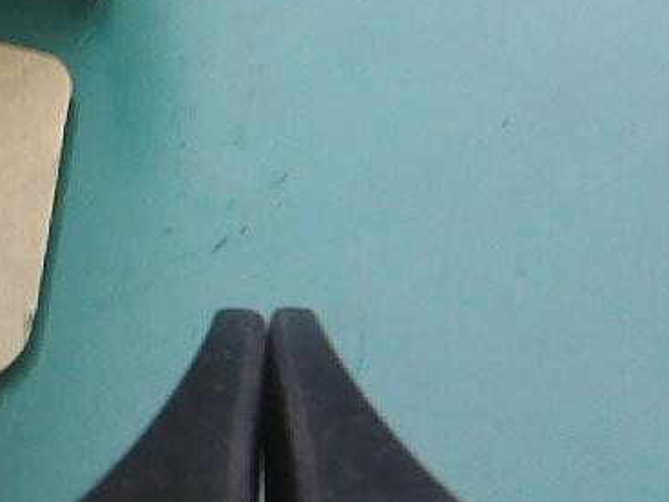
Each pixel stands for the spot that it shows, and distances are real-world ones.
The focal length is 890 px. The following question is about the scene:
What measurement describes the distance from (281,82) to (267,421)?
0.249m

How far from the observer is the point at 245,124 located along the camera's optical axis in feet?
1.081

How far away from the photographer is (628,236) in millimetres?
320

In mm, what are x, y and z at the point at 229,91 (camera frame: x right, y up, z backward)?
(-40, 61, -335)

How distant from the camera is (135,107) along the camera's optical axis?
0.329 metres

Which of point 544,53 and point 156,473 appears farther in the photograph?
point 544,53

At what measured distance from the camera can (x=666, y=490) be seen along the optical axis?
0.284 m

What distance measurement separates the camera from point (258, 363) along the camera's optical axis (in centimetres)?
10.3

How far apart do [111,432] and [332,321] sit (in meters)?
0.078

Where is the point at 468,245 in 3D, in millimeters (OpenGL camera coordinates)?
(46, 2, -315)

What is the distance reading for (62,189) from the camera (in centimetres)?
31.2

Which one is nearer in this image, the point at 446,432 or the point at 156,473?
the point at 156,473

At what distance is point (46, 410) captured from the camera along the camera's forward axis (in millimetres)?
281

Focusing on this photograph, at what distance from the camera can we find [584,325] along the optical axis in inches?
12.02

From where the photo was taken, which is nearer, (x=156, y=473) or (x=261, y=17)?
(x=156, y=473)

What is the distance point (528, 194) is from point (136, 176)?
0.458 feet

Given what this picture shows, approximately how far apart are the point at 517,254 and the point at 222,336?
0.220m

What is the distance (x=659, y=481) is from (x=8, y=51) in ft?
0.874

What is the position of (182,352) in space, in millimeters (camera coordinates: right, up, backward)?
(-49, -33, -292)

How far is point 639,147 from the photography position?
335 millimetres

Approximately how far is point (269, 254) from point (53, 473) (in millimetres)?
96
